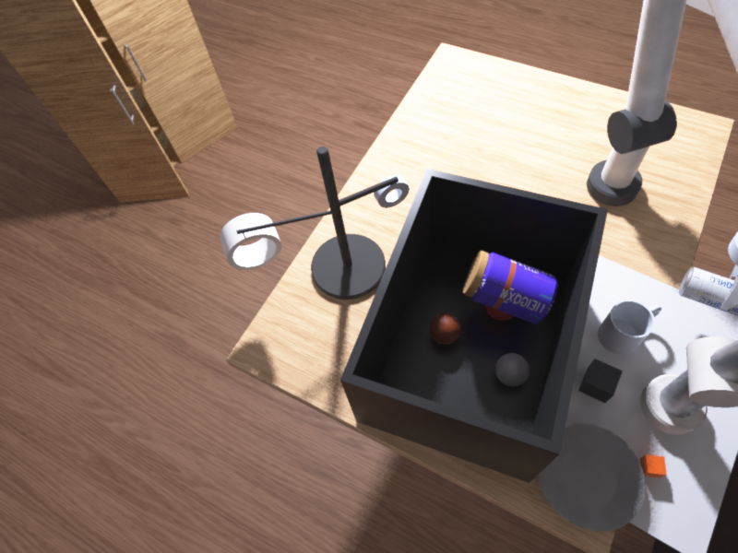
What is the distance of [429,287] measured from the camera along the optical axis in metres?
1.057

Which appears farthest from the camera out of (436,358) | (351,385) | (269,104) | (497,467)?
(269,104)

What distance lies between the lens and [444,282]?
3.474 feet

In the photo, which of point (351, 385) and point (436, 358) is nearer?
point (351, 385)

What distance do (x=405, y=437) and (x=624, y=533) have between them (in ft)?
3.619

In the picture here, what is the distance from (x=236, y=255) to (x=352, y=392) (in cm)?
34.0

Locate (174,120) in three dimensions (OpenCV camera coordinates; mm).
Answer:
(-836, -673, 2319)

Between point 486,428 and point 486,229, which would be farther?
point 486,229

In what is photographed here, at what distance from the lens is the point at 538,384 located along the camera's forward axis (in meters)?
0.943

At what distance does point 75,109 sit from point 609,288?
1876 millimetres

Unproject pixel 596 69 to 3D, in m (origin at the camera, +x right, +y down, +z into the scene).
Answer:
(1.089, -0.991, 2.579)

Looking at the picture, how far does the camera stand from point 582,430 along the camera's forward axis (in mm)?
883

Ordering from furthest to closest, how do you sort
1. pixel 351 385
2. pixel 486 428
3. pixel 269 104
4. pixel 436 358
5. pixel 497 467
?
pixel 269 104, pixel 436 358, pixel 497 467, pixel 351 385, pixel 486 428

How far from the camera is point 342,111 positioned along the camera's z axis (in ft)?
8.455

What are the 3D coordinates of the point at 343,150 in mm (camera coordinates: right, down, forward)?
(-116, -573, 2453)

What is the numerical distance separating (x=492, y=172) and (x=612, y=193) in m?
0.249

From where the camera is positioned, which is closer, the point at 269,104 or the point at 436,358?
the point at 436,358

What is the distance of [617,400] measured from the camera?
3.022 feet

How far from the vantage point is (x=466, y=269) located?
3.508ft

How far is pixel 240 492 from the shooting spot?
68.86 inches

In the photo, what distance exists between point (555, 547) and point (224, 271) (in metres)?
1.521

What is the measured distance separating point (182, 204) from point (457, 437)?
1933 mm

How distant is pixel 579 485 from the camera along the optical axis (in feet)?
2.809
